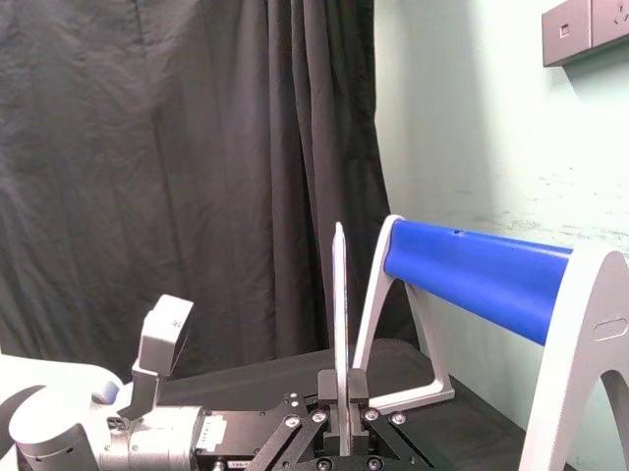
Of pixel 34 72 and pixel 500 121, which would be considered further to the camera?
pixel 34 72

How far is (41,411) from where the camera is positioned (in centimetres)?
31.8

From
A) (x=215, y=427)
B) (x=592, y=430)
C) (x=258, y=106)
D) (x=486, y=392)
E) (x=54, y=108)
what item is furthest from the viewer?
(x=54, y=108)

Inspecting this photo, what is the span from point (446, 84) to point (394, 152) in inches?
12.90

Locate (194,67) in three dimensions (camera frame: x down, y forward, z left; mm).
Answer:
(-512, 1126, 364)

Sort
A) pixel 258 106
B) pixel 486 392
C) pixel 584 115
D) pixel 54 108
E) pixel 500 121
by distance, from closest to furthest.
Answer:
pixel 584 115, pixel 500 121, pixel 486 392, pixel 258 106, pixel 54 108

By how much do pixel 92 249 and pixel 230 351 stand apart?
0.544 meters

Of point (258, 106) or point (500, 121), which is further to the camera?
point (258, 106)

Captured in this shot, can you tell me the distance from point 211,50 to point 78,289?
2.822ft

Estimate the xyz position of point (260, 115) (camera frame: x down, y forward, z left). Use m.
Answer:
(-0.356, 1.085, 0.161)

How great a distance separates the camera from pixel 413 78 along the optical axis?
108.2 centimetres

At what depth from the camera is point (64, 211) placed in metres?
1.209

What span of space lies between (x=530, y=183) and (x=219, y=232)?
0.840m

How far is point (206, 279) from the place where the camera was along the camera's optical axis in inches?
47.44

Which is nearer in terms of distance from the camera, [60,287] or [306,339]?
[306,339]

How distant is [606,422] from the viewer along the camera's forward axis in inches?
26.10

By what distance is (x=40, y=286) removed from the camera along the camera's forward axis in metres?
1.243

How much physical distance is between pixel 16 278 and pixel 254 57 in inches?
40.73

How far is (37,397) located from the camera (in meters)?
0.333

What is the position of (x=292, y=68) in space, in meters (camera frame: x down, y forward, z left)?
(-0.423, 0.937, 0.063)

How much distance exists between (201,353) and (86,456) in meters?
0.958

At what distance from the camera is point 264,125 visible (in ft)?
3.547

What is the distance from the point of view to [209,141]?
45.35 inches
